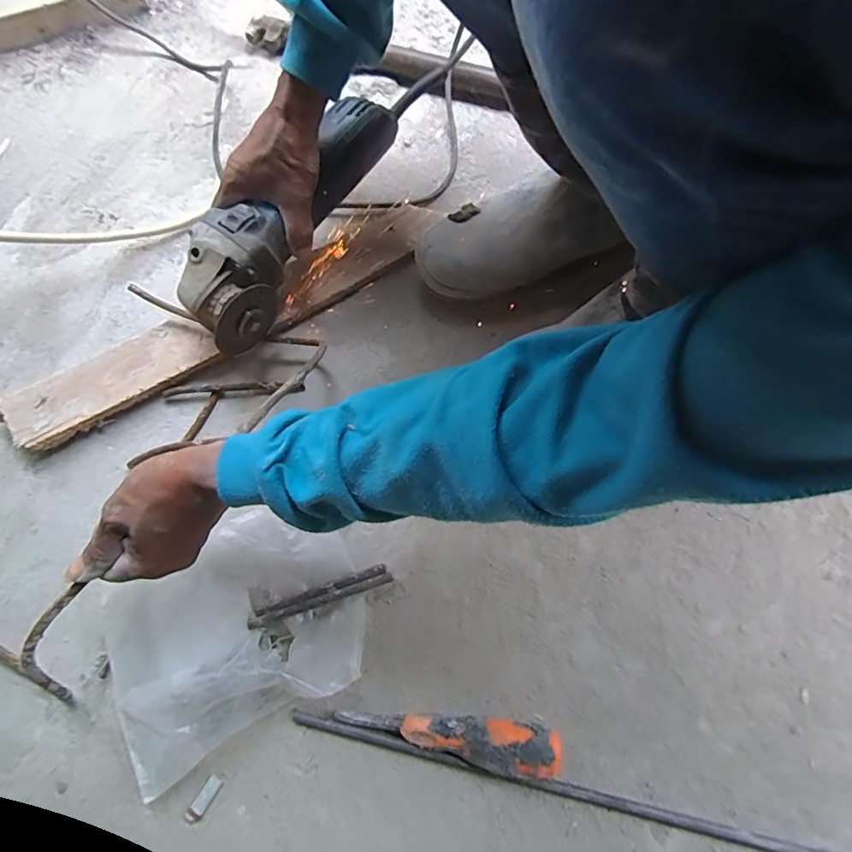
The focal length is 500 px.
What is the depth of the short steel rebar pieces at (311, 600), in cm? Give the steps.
Edge pixels: (247, 623), (389, 572)
Actual size ≈ 12.6 cm
Apparent size = sqrt((389 - 247)^2 + (623 - 572)^2) = 151 px
Depth = focal length * actual size / apparent size = 500 * 12.6 / 151 = 41.7 cm
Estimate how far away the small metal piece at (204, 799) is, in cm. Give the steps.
Edge pixels: (219, 778), (187, 822)
Actual size ≈ 4.1 cm
Apparent size = sqrt((219 - 187)^2 + (822 - 778)^2) = 54 px
Depth = focal length * actual size / apparent size = 500 * 4.1 / 54 = 38.0 cm
